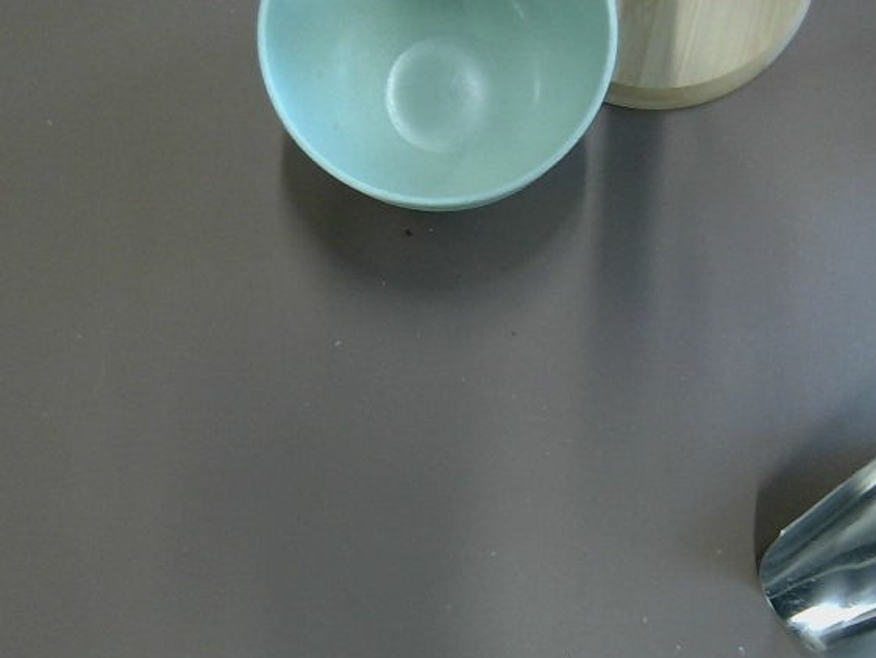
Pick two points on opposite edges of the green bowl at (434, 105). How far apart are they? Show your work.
Real size ≈ 12.1 cm
Edges: (274, 105), (598, 105)
Size in the image = 598 - 274 = 324 px
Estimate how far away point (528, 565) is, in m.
0.316
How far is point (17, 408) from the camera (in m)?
0.317
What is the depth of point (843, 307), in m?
0.324
